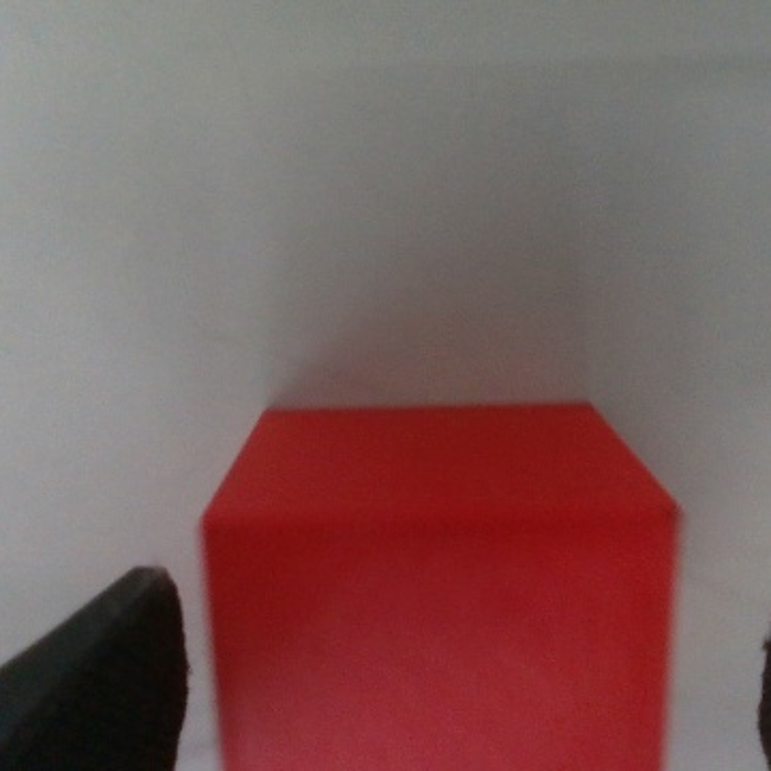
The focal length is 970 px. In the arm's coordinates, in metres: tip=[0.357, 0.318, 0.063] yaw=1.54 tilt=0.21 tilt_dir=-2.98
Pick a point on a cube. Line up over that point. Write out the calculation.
Cube: pixel (472, 607)
Spot straight below the gripper: (474, 641)
Offset right in the image ≈ 0.000 m
Offset up in the image ≈ 0.007 m
Image right, in the arm's axes = (cos(yaw), sin(yaw)) = (cos(1.54), sin(1.54)) = (0.031, 1.000)
Image up, in the arm's axes = (-sin(yaw), cos(yaw)) = (-1.000, 0.031)
Move = offset right * image right + offset up * image up = 0.000 * (0.031, 1.000) + 0.007 * (-1.000, 0.031) = (-0.007, 0.000) m
Target = tip + move = (0.357, 0.318) + (-0.007, 0.000) = (0.350, 0.318) m
Length of the move = sqrt((-0.007)^2 + 0.000^2) = 0.007 m
Lined up already (within 0.02 m)? 0.007 < 0.02, so yes
